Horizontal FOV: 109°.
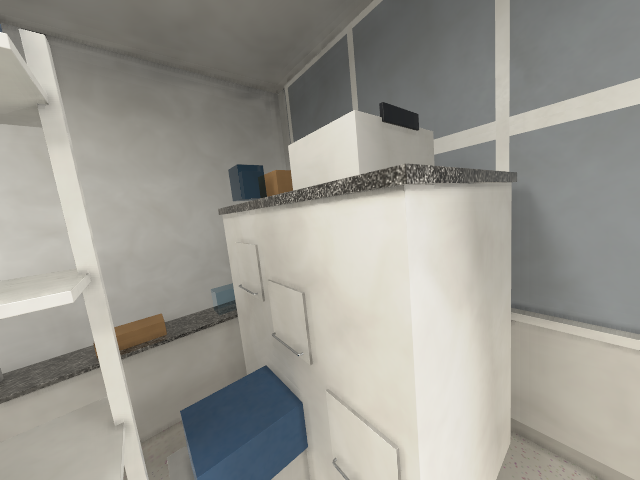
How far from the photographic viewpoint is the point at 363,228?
0.73m

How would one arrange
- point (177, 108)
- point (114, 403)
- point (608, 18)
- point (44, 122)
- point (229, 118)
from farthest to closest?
point (229, 118)
point (177, 108)
point (608, 18)
point (114, 403)
point (44, 122)

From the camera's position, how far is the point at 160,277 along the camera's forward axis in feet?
8.14

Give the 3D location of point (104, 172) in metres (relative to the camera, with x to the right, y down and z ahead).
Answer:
(-2.026, -0.635, 2.177)

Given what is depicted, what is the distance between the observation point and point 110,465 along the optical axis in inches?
26.76

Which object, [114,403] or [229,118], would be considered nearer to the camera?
[114,403]

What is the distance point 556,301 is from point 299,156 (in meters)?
1.65

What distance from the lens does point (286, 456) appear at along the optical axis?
3.974ft

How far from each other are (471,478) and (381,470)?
53.1 centimetres

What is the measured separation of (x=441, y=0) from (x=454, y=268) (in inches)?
71.74

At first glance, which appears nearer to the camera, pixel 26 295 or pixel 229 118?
pixel 26 295

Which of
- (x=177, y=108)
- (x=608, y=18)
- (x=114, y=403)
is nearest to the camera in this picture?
(x=114, y=403)

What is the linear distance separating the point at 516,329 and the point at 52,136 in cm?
235.1

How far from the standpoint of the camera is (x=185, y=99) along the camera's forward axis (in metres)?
2.56

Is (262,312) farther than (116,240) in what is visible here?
No

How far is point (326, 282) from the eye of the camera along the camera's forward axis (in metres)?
0.93

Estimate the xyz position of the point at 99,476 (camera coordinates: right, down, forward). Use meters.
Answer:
(-0.621, 0.666, 0.652)

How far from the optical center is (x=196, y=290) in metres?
2.70

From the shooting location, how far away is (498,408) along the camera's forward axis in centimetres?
124.7

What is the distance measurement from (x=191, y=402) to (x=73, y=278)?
5.989ft

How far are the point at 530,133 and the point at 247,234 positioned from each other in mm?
1740

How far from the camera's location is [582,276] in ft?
3.99

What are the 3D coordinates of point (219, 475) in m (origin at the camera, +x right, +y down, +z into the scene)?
(-0.433, 1.016, 0.999)
